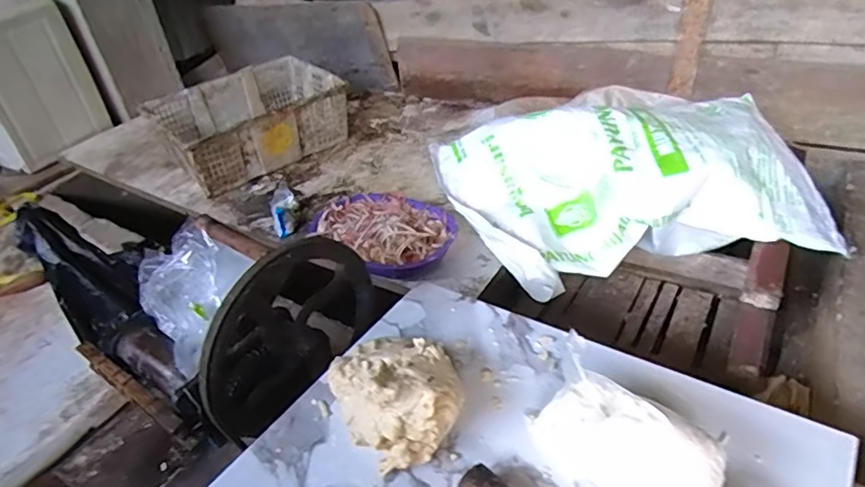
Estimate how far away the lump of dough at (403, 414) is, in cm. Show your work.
Endpoints: (372, 339), (425, 463)
Actual span ≈ 13.8 cm
Apparent span = √((425 - 372)² + (463 - 339)²) = 135 px
Focal length ≈ 570 px
Depth = focal length × actual span / apparent span = 570 × 13.8 / 135 = 58.3 cm
